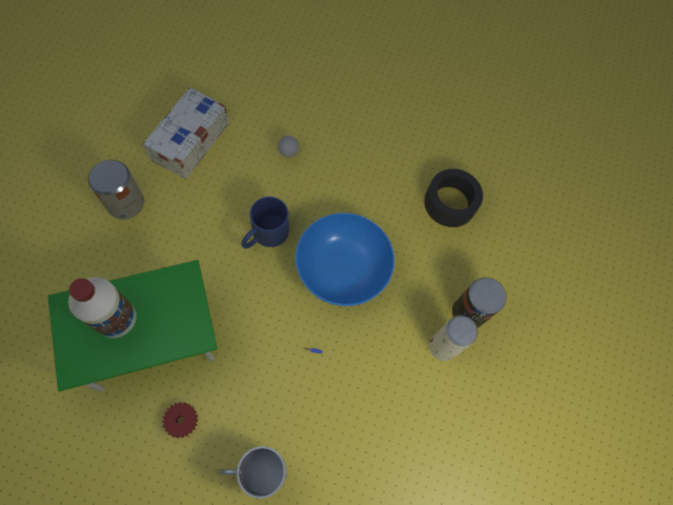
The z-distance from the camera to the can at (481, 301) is 36.8 inches.
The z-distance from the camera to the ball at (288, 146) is 44.0 inches.
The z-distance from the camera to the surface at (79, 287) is 28.9 inches.
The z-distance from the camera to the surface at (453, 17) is 52.5 inches.
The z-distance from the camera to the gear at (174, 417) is 36.7 inches.
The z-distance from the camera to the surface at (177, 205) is 43.2 inches.
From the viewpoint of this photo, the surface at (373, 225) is 41.3 inches away.
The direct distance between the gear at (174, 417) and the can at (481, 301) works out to 22.0 inches.
